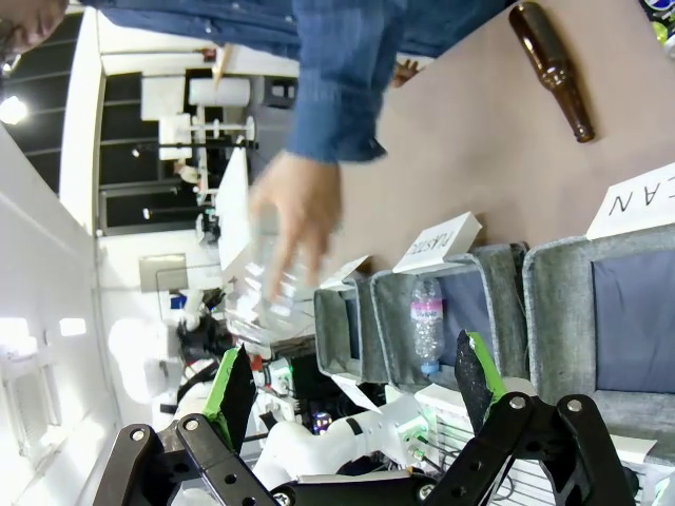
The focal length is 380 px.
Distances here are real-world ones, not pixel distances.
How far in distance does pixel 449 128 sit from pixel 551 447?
58.8 cm

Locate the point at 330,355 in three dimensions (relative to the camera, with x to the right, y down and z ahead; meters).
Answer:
(-0.018, 0.252, 0.994)

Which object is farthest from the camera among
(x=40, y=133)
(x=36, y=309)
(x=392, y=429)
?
(x=40, y=133)

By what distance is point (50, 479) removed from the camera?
2.192 metres

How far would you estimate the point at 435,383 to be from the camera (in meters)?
0.653

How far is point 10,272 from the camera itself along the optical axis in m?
2.390

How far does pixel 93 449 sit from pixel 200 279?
2948 millimetres

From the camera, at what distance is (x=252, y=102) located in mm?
4372

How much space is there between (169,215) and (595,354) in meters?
5.938

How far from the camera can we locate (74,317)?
3.809 metres

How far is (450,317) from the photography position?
630mm

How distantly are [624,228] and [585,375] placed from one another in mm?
212

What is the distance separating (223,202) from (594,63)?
2389 mm

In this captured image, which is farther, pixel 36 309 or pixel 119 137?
pixel 119 137

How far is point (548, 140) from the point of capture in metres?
0.429

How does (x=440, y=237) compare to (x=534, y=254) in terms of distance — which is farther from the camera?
(x=440, y=237)

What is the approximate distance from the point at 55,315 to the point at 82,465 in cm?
160.7

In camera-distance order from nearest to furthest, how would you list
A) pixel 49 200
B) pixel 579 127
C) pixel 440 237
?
pixel 579 127
pixel 440 237
pixel 49 200

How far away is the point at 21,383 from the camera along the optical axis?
2.268m

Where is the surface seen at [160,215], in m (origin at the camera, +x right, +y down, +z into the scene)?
(-2.699, -0.680, 5.459)

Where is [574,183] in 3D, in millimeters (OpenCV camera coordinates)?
(291, -94, 406)

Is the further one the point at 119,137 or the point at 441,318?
the point at 119,137

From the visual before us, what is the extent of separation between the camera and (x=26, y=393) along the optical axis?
2.310 meters
